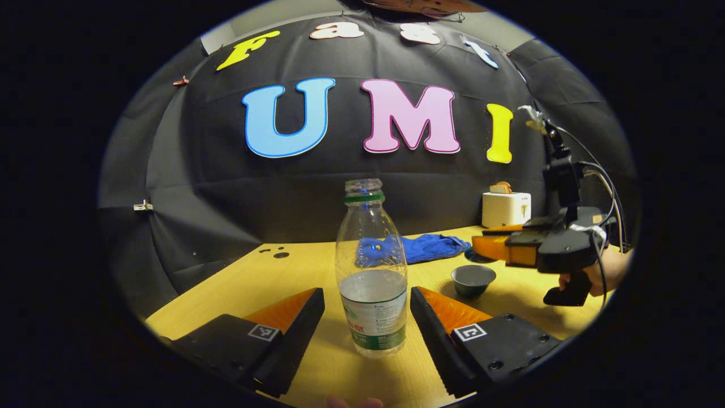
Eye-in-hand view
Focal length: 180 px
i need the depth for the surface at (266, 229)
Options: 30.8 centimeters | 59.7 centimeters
59.7 centimeters

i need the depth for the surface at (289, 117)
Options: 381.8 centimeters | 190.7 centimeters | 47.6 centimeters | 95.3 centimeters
47.6 centimeters

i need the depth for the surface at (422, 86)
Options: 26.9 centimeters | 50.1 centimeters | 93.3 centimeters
50.1 centimeters

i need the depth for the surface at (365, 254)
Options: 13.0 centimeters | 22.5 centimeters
13.0 centimeters

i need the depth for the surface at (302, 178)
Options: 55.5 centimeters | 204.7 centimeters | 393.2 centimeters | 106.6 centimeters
55.5 centimeters

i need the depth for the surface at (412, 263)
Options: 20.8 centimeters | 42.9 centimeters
42.9 centimeters

